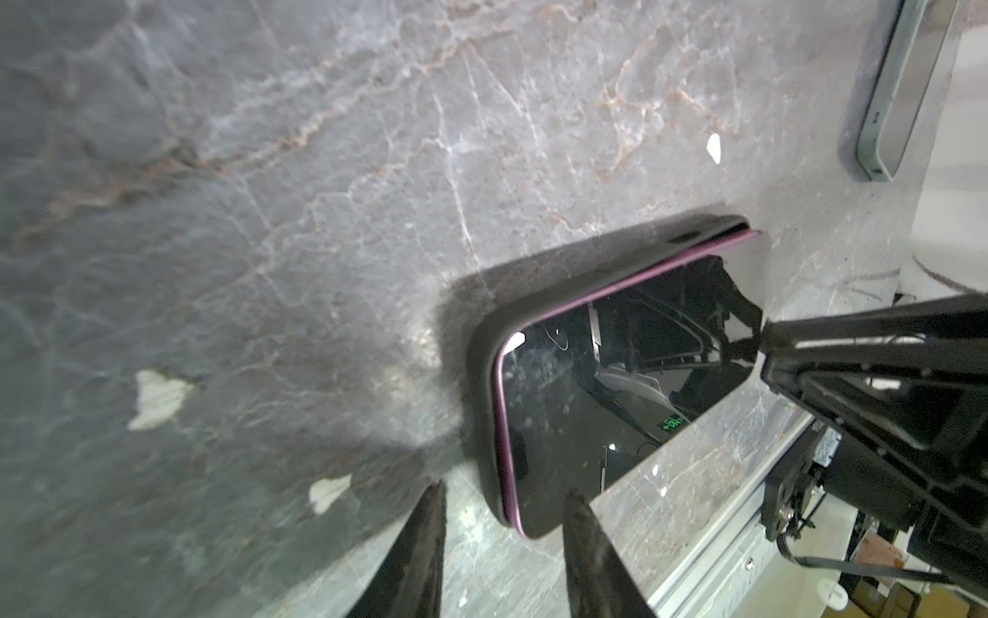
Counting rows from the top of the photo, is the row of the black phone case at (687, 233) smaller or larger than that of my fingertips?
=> smaller
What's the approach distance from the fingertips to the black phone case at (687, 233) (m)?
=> 0.075 meters
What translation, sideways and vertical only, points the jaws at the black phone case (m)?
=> right 0.075 meters, up 0.049 meters
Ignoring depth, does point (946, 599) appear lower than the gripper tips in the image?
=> yes
